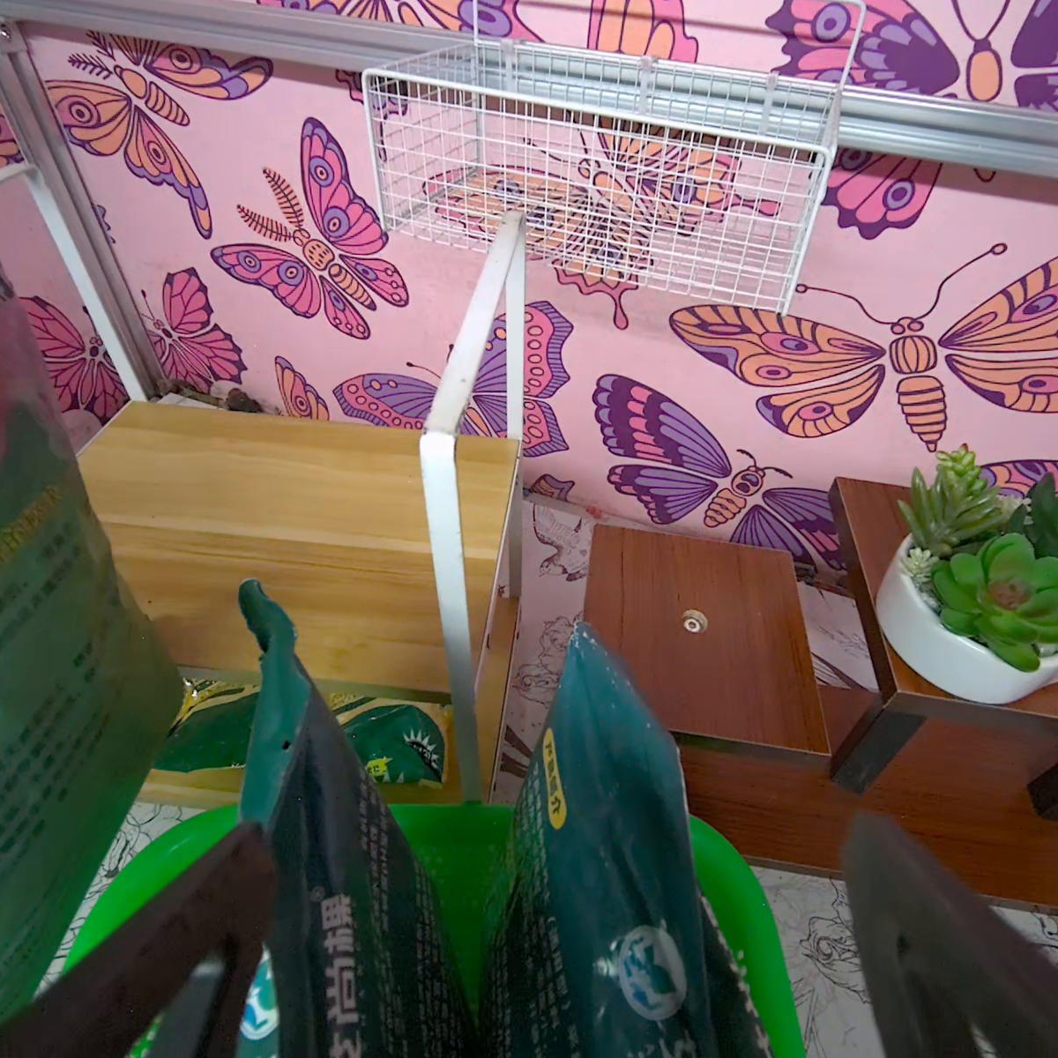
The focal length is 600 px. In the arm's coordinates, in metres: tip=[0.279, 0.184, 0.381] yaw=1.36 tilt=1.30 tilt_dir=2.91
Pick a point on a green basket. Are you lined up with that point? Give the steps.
Green basket: pixel (457, 835)
Where the gripper would land if lowered vertically: (542, 1019)
Offset right in the image ~ -0.049 m
Offset up in the image ~ 0.116 m
Image right, in the arm's axes = (cos(yaw), sin(yaw)) = (cos(1.36), sin(1.36)) = (0.209, 0.978)
Image up, in the arm's axes = (-sin(yaw), cos(yaw)) = (-0.978, 0.209)
Move = offset right * image right + offset up * image up = -0.049 * (0.209, 0.978) + 0.116 * (-0.978, 0.209) = (-0.124, -0.024) m
Goal = tip + move = (0.279, 0.184) + (-0.124, -0.024) = (0.155, 0.160) m
Distance to move = sqrt((-0.124)**2 + (-0.024)**2) = 0.126 m
Lined up (within 0.02 m)? 0.126 >= 0.02, so no
